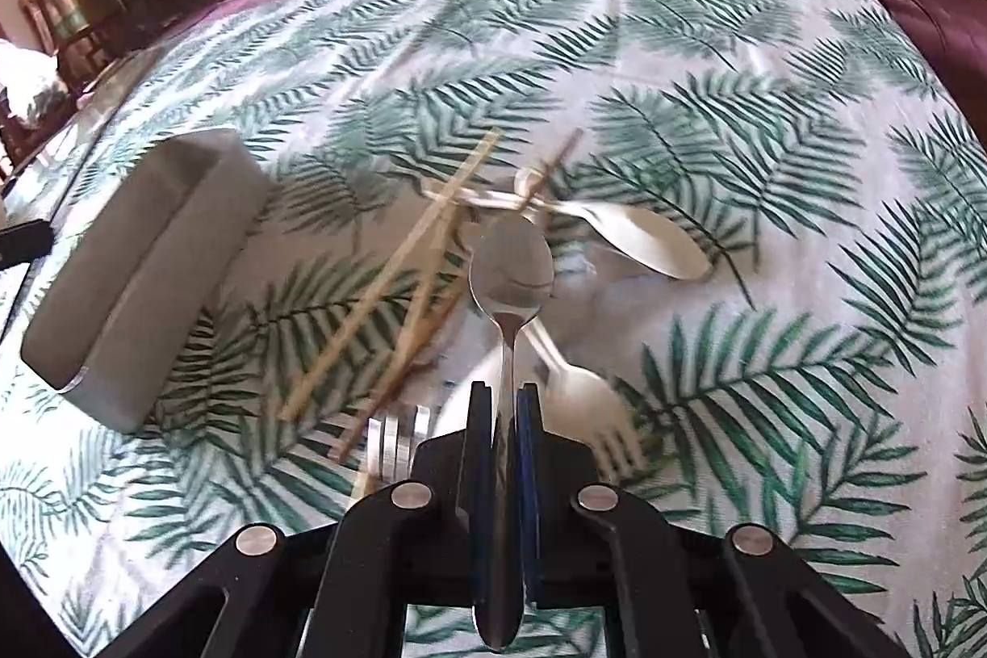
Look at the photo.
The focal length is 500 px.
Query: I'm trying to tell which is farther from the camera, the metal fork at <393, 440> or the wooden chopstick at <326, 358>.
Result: the wooden chopstick
